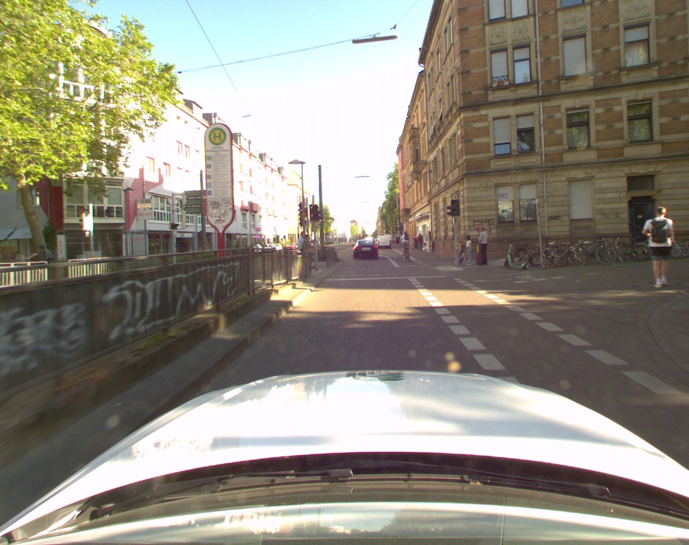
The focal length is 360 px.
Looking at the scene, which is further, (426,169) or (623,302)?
(426,169)

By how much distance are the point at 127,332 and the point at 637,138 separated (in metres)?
22.3

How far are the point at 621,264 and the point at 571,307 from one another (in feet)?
29.2

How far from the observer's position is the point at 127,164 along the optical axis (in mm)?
24265

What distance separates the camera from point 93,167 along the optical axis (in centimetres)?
2108

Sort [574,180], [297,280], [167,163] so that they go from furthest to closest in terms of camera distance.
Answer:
[167,163] > [574,180] > [297,280]

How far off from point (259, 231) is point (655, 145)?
54.9 m

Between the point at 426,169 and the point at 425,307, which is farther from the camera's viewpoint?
the point at 426,169

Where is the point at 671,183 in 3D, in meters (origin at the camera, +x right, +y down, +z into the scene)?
(15.84, -4.17, 15.65)

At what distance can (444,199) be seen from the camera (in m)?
25.5

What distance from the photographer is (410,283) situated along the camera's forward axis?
10857mm

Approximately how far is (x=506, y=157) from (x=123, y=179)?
93.0 feet

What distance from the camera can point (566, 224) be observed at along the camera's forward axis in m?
17.5

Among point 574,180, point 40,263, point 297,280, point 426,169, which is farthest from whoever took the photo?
point 426,169

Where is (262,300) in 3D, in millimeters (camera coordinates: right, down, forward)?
(-1641, 553, 7558)

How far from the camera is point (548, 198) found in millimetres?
17661

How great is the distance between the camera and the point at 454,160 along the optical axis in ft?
70.2

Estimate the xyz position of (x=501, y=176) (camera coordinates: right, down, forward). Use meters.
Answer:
(8.58, -5.14, 18.32)

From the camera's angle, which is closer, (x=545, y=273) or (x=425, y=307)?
(x=425, y=307)

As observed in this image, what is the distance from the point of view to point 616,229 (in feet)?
54.8

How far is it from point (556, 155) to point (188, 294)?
19.1m

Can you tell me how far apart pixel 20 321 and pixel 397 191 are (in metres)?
64.7

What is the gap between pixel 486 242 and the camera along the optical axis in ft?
52.1
